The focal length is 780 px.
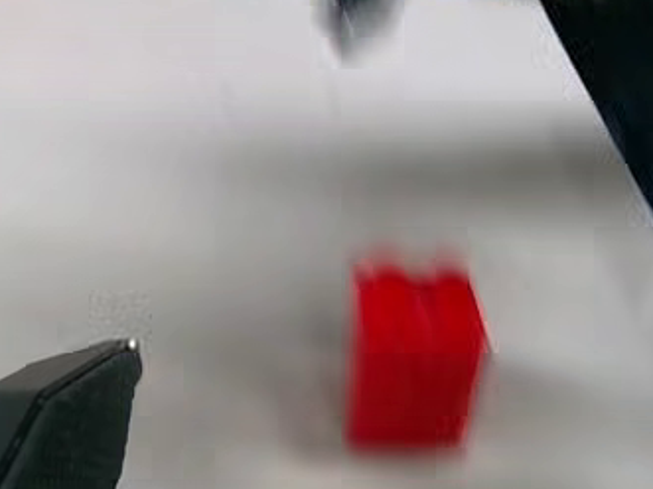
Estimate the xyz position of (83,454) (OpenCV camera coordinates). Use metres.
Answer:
(-0.025, 0.022, 0.081)

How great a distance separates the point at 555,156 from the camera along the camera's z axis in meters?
0.357

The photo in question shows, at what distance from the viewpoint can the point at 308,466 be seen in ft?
0.628

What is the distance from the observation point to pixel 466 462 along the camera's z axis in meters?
0.196

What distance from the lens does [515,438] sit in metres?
0.204

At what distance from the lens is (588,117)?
39.8cm

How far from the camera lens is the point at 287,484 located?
18.7 centimetres

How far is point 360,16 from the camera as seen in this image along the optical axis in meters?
0.144

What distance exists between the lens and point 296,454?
194 millimetres

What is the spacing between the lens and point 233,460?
19.1cm

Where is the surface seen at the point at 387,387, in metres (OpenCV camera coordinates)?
(0.015, 0.035, 0.189)

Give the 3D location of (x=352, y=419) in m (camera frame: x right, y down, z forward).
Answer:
(0.007, 0.044, 0.195)
